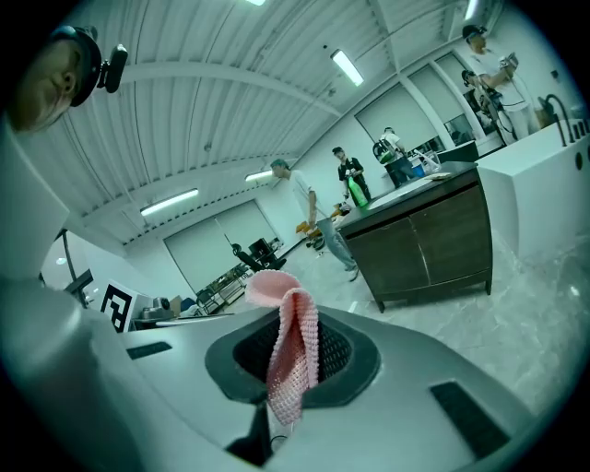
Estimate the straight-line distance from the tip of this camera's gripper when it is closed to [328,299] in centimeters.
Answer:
157.8

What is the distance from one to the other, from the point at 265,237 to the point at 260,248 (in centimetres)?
72.8

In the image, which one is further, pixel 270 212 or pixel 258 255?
pixel 270 212

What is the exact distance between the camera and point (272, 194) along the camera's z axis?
5.506 meters

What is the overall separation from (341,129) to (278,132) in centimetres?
189.4

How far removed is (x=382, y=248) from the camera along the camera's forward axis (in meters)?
0.720

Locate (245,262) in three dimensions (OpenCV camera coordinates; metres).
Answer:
(-0.912, 0.475, 2.458)

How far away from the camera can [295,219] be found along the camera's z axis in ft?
18.863

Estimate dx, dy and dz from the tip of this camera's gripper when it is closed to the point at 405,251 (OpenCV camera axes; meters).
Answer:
(0.603, 0.027, 0.537)

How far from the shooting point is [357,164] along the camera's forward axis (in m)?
2.435

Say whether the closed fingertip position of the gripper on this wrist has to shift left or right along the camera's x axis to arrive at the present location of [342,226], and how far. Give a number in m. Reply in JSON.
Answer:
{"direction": "right", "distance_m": 0.290}

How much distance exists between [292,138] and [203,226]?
3.759 m

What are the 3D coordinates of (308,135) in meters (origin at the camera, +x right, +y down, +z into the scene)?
(0.388, -3.023, 3.665)

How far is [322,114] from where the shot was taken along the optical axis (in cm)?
289.5

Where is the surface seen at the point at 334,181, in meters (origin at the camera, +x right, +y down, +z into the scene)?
(1.232, -1.761, 4.190)

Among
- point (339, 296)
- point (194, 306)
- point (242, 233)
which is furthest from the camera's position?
point (242, 233)

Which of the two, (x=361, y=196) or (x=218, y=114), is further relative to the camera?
(x=218, y=114)

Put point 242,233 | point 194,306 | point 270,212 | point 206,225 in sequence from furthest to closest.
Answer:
point 270,212 → point 242,233 → point 206,225 → point 194,306

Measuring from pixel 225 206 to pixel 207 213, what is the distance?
652 millimetres

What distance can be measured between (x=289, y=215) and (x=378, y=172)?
3.539 meters

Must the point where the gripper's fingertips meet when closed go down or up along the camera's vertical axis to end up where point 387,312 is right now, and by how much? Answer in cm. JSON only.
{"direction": "down", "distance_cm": 52.5}

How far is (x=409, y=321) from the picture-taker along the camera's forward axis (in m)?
0.688

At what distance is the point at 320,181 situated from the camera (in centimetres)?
446.4

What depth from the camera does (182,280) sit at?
3218 millimetres

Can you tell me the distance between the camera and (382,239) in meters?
0.700

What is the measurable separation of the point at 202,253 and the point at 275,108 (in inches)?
164.05

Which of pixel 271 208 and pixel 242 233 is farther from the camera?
pixel 271 208
